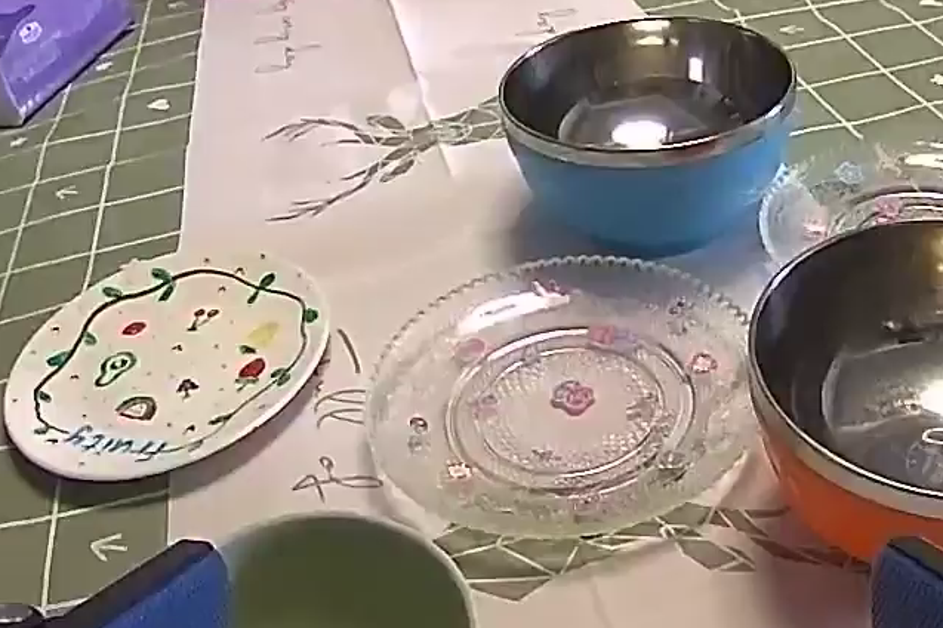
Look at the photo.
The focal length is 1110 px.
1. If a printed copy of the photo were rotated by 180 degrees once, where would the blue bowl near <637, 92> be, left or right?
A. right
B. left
B. left
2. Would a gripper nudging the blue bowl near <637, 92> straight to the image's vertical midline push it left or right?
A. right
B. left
B. left
